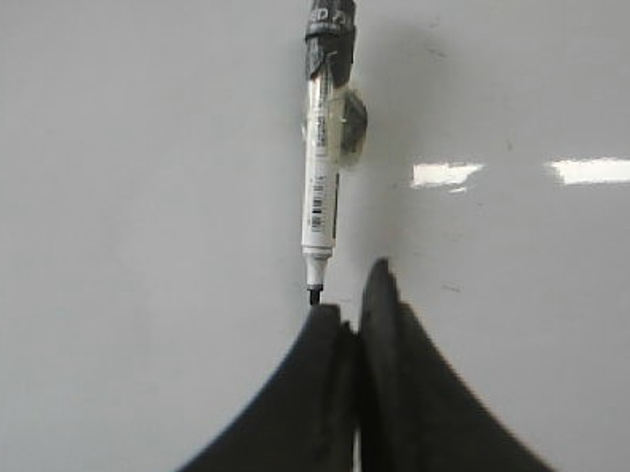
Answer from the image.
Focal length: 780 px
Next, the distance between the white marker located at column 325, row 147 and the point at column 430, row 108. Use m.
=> 0.059 m.
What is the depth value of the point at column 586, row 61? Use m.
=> 0.349 m.
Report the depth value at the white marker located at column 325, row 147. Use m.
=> 0.328 m.
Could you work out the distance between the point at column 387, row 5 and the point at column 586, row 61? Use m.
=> 0.095 m.
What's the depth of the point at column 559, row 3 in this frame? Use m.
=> 0.350 m.
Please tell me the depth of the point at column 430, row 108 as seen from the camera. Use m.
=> 0.353 m.
